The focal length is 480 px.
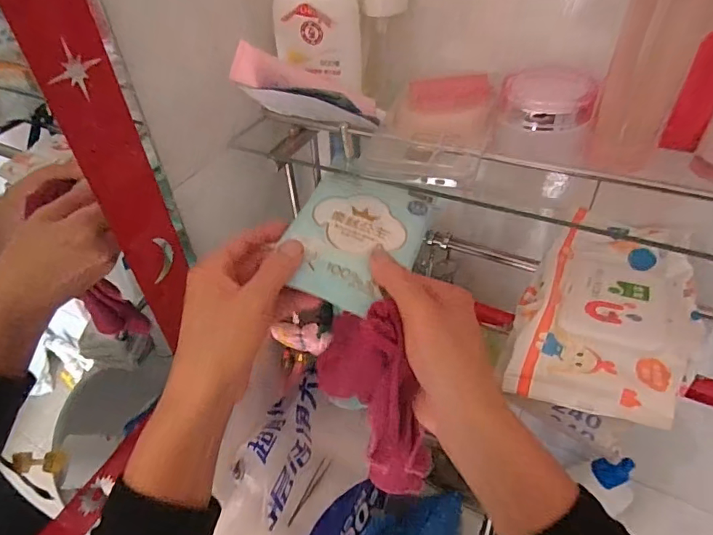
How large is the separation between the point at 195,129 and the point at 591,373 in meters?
0.352

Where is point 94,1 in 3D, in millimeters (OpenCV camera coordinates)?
(-159, -161, 280)

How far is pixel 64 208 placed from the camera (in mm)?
385

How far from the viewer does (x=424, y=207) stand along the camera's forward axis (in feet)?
1.351

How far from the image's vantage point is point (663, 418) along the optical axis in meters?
0.314

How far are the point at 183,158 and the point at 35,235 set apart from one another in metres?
0.134

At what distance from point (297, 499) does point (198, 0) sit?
523 millimetres

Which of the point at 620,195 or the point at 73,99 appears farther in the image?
the point at 620,195

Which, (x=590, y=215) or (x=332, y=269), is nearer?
(x=332, y=269)

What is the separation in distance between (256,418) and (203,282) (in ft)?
1.192

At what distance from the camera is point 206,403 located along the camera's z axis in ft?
0.973

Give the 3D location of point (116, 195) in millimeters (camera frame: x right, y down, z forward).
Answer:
(-174, -52, 336)

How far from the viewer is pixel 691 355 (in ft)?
1.124

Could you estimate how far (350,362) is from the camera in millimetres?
331

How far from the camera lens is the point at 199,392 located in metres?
0.294

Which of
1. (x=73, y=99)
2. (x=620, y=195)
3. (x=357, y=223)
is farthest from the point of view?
(x=620, y=195)

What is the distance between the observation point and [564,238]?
439mm

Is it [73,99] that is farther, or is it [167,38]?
[167,38]

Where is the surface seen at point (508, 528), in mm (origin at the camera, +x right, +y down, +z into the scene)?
(92, 159, 305)

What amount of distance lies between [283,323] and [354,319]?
244mm

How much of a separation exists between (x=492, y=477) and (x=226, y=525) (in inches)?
13.68

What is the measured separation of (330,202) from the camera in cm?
40.1

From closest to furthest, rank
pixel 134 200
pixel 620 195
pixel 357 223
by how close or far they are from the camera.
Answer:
1. pixel 134 200
2. pixel 357 223
3. pixel 620 195
